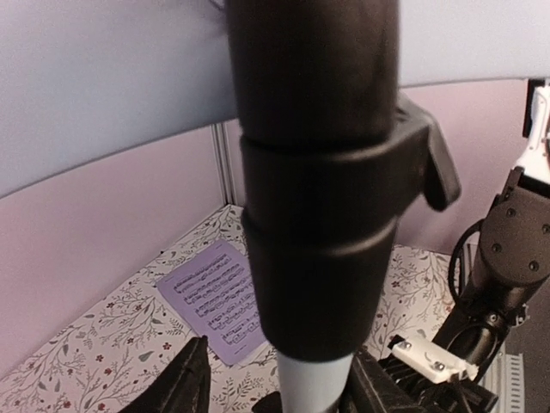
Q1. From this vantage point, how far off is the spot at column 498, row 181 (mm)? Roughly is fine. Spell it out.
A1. five hundred fifty-five millimetres

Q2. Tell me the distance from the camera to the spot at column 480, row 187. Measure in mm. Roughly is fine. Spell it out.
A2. five hundred eighty-three millimetres

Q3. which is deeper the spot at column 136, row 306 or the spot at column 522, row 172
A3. the spot at column 136, row 306

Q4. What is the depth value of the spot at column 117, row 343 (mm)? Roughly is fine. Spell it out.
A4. four hundred seventy-four millimetres

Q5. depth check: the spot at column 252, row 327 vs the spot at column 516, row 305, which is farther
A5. the spot at column 252, row 327

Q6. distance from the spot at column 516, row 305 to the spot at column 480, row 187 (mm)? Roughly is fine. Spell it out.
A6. five hundred sixty-one millimetres

